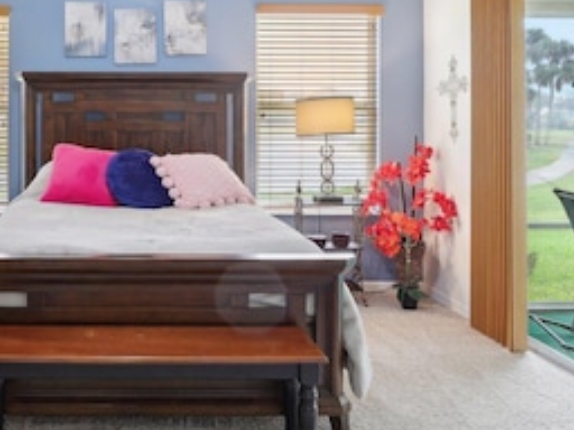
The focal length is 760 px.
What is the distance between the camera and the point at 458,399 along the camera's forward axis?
3.71 metres

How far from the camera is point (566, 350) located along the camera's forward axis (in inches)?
187

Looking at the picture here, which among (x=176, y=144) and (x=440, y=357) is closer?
(x=440, y=357)

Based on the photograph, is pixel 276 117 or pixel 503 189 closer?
pixel 503 189

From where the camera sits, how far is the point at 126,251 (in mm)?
2993

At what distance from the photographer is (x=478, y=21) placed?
15.4 ft

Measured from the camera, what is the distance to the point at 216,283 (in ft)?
9.96

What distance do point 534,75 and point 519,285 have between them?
1753 millimetres

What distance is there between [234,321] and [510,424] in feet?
4.03

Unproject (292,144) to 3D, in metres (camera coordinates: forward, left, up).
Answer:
(5.73, -0.02, 0.53)

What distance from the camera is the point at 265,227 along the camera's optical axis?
3.66 meters

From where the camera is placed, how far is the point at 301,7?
18.1 ft

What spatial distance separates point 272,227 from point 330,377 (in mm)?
810

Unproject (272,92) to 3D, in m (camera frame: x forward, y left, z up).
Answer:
(5.62, 0.12, 0.91)

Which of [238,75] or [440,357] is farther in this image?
[238,75]

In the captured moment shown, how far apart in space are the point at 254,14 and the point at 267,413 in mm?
3330

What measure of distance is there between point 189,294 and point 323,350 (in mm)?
566

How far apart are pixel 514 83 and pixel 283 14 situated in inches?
72.1

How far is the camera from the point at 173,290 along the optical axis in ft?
9.94

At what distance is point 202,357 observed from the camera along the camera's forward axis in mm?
2657

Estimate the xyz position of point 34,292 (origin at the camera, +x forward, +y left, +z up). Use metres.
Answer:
(2.94, 1.01, -0.31)
